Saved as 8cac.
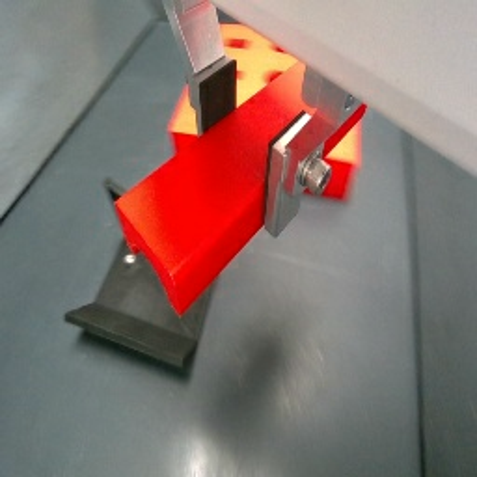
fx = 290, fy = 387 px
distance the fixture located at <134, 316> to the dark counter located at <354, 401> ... 22 centimeters
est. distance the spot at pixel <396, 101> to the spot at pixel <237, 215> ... 7 centimeters
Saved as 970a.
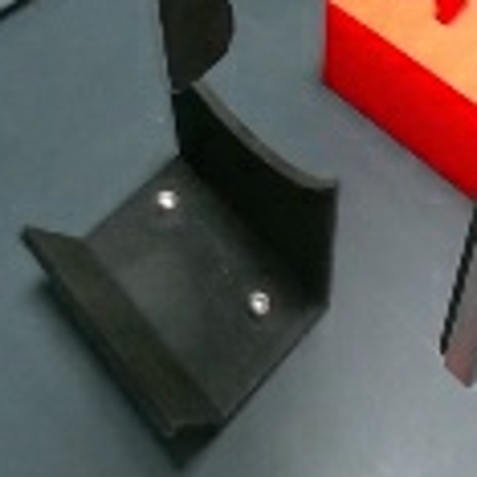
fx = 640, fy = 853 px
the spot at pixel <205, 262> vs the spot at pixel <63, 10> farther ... the spot at pixel <63, 10>
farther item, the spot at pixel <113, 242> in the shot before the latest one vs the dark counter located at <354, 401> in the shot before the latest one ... the spot at pixel <113, 242> in the shot before the latest one
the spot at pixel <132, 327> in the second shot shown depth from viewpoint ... 32 centimeters
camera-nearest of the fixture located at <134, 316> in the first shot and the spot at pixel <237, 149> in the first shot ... the spot at pixel <237, 149> in the first shot
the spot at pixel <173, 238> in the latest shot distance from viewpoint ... 36 centimeters
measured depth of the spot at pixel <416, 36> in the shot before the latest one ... 5 centimeters
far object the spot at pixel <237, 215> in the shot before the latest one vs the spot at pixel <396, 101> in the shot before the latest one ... the spot at pixel <237, 215> in the shot before the latest one
